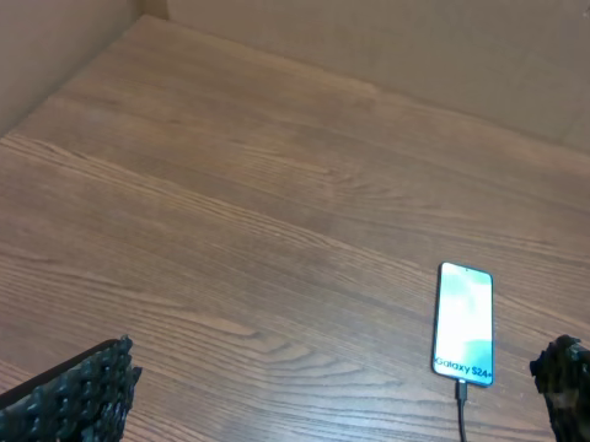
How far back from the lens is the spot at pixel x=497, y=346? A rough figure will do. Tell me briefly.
It's roughly 50 cm from the lens.

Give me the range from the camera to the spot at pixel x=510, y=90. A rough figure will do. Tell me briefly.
Roughly 69 cm from the viewpoint.

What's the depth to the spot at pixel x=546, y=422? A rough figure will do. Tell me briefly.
Estimated at 45 cm.

